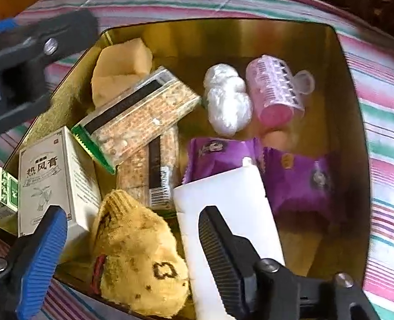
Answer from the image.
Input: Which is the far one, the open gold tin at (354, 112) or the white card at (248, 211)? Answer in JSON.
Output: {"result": "open gold tin"}
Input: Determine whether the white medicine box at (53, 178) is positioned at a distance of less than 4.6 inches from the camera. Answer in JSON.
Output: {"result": false}
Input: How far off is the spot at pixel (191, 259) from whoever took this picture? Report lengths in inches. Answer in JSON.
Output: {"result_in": 6.1}
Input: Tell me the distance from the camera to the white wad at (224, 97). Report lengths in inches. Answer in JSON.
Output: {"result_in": 9.3}
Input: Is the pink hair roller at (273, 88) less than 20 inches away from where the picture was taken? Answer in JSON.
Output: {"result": true}
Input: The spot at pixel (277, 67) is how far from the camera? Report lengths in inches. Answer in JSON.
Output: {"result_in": 9.6}
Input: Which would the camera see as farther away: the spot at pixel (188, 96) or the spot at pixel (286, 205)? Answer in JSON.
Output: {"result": "spot at pixel (188, 96)"}
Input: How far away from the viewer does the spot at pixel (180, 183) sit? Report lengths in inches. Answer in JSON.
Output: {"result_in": 8.4}
